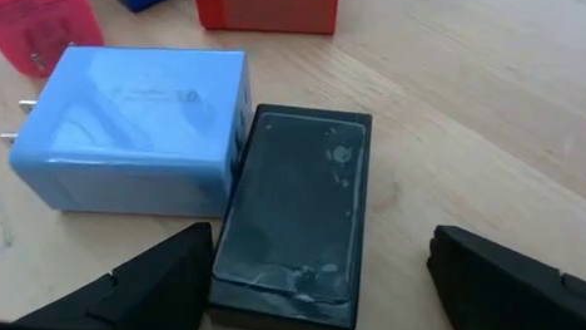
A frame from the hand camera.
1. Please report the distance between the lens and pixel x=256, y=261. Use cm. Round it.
8 cm
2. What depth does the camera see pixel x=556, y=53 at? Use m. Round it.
0.15 m
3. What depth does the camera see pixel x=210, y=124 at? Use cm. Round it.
9 cm
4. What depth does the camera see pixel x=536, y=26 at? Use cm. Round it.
16 cm
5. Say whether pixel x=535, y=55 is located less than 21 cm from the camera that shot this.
yes
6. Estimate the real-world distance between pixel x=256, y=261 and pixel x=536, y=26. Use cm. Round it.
15 cm
